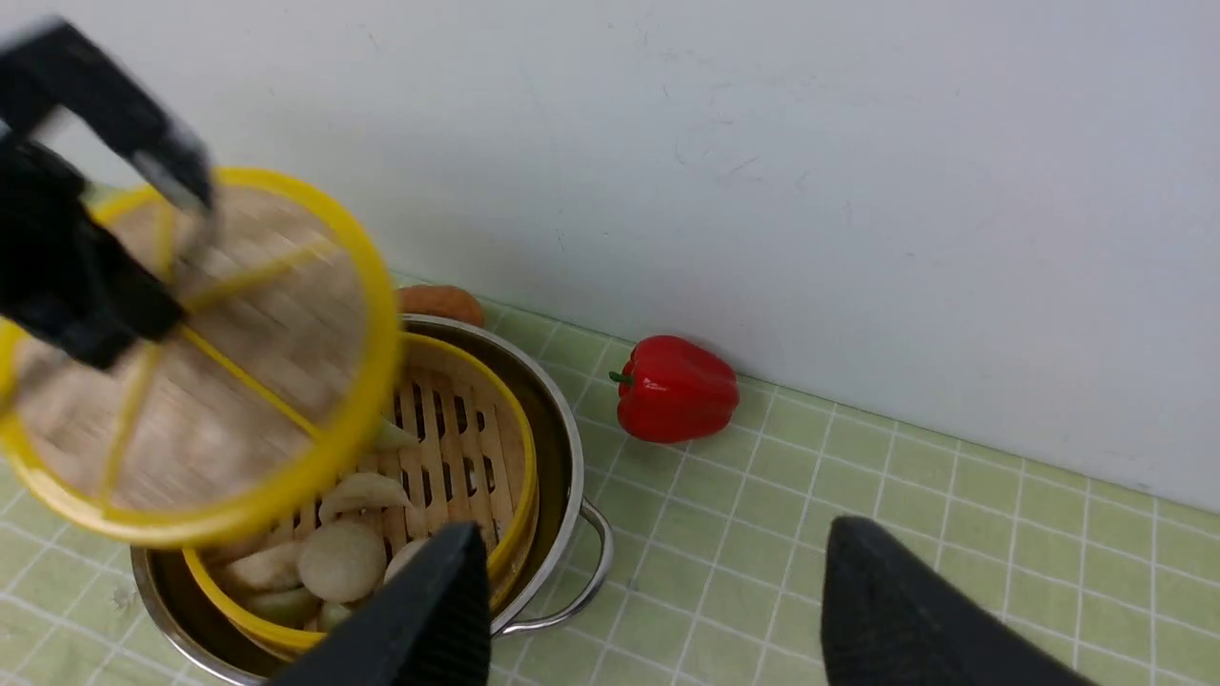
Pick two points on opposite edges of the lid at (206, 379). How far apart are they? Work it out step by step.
Physical size ≈ 23.1 cm
Edge pixels: (130, 542), (300, 183)
Apparent size = sqrt((300 - 130)^2 + (542 - 183)^2) = 397 px
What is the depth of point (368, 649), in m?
0.083
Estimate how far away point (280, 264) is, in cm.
50.2
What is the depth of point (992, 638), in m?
0.084
